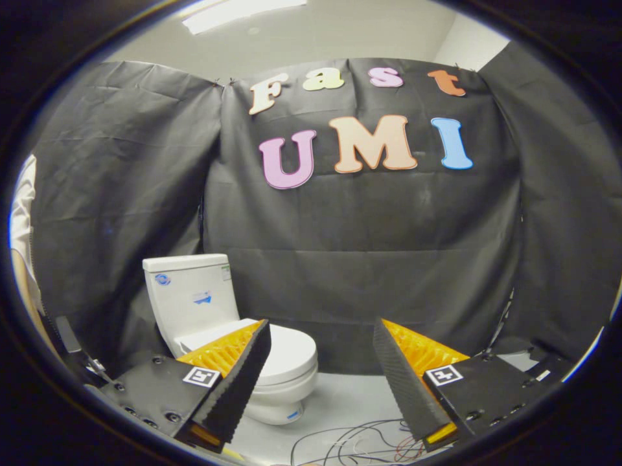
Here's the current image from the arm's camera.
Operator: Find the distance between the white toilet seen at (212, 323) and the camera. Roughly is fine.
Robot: 71 cm
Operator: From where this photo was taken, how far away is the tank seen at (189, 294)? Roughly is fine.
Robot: 65 cm
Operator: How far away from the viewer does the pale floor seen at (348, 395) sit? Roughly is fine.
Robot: 69 cm
